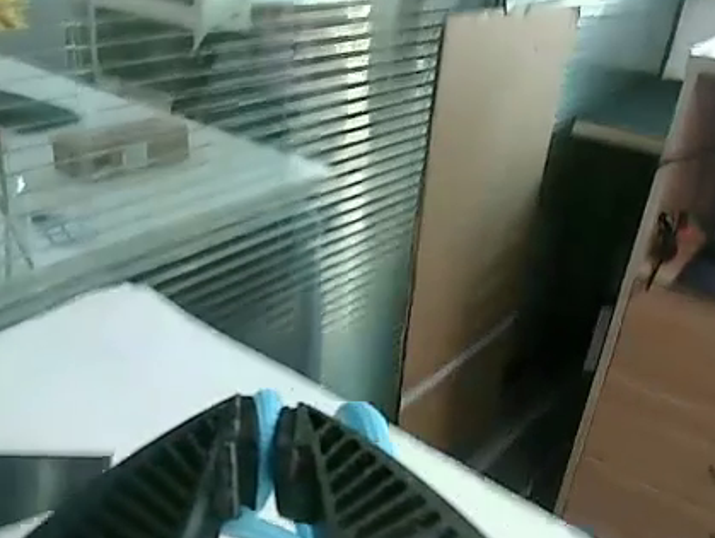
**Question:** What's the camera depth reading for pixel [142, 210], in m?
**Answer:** 0.89 m

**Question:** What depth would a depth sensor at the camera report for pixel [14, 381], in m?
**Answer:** 0.69 m

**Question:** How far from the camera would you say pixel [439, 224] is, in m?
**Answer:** 1.32 m

